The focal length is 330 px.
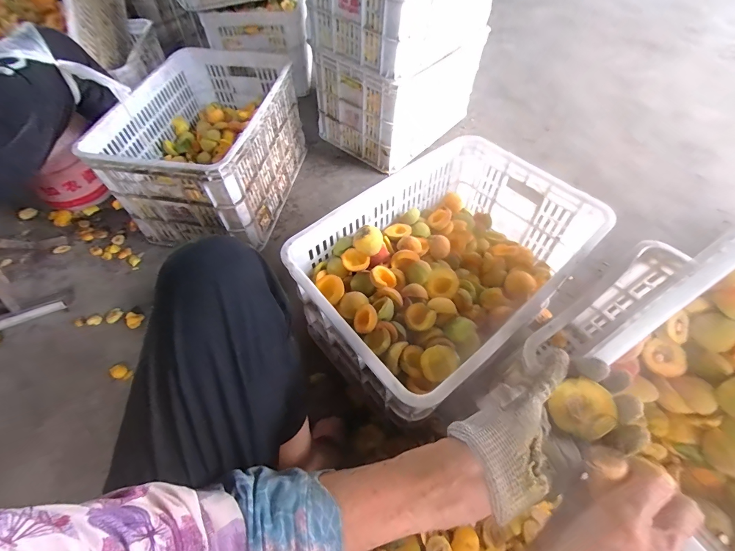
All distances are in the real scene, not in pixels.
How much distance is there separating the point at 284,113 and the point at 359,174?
0.907 ft

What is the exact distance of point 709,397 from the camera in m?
0.400

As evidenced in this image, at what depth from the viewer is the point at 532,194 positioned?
68.9cm

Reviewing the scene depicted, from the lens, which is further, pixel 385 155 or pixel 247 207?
pixel 385 155

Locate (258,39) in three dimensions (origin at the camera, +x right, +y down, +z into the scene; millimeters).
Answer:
(-363, -780, 1109)

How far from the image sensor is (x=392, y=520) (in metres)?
0.254

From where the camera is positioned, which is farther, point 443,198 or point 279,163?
point 279,163

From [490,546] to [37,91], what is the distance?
1.002m

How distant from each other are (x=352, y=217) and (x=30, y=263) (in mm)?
827

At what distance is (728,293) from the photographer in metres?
0.396

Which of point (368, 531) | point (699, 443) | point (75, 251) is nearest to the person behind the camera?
point (368, 531)

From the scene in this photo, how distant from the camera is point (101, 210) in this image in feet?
3.077

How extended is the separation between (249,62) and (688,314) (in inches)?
43.18

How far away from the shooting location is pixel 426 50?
870 mm

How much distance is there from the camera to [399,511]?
9.96 inches

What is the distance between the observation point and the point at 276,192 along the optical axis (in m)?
0.927

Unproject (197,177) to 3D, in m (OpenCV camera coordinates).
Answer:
(-0.343, -0.198, 0.675)

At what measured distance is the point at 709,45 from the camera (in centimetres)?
134.5

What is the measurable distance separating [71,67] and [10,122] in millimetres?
211

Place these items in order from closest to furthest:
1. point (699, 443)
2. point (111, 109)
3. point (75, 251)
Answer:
point (699, 443)
point (111, 109)
point (75, 251)

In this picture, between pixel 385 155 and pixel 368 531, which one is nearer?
pixel 368 531

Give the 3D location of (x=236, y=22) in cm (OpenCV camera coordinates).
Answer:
(-42.3, -81.4, 107.8)

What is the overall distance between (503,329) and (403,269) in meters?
0.259
